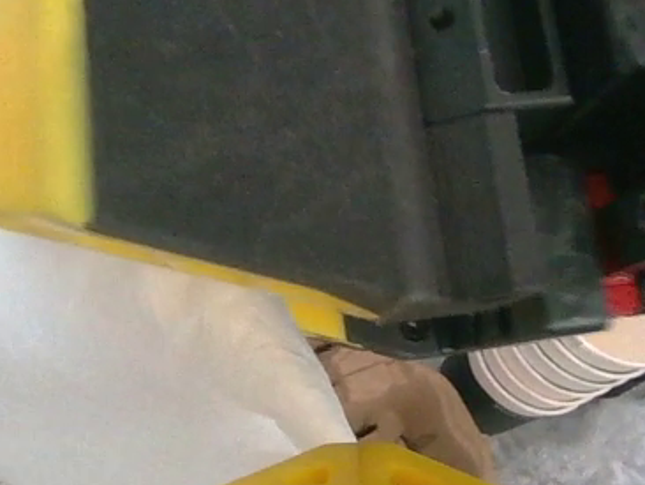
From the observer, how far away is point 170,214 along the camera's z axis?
65mm

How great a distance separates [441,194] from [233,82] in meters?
0.024

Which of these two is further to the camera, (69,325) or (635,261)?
(69,325)

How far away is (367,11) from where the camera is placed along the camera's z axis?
6.8cm

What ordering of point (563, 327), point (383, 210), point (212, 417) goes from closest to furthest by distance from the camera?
point (383, 210)
point (563, 327)
point (212, 417)

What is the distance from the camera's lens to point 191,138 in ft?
0.217

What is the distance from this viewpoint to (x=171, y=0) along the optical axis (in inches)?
2.69

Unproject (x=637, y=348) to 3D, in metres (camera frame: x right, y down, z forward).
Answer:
(0.169, 0.057, 0.367)

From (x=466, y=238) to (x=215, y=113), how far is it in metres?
0.028

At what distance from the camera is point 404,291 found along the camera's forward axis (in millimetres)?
64

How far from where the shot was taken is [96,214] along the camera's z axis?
0.065 meters

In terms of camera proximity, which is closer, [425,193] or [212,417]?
[425,193]

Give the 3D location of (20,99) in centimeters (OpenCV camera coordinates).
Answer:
(-3.0, -1.4, 6.9)

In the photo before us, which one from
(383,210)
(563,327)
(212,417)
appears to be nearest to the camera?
(383,210)

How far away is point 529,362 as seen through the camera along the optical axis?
1.312 feet

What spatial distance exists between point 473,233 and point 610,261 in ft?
0.088

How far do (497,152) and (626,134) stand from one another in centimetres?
2.6

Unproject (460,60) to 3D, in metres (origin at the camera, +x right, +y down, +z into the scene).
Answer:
(0.014, -0.019, 0.071)

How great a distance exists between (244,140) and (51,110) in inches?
0.73

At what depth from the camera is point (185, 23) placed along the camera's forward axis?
68 millimetres

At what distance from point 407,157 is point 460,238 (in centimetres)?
1.0

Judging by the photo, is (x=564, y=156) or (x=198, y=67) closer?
(x=198, y=67)

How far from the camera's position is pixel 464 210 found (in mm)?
69
